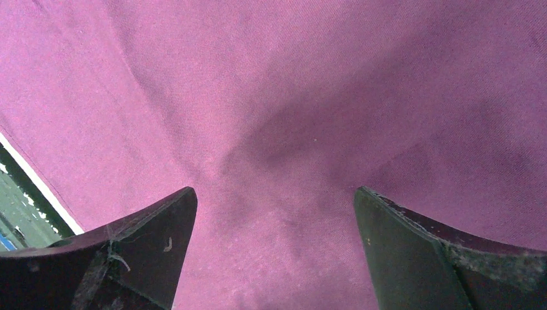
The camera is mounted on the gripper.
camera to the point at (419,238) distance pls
Approximately 3.2 in.
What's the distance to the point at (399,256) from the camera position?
3.7 in or so.
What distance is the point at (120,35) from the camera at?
Roughly 6.6 in.
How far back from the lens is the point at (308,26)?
Looks like 5.5 in.
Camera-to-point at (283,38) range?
It's roughly 5.7 in from the lens.
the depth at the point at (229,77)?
The depth is 6.2 in.
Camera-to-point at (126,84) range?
6.9 in from the camera.
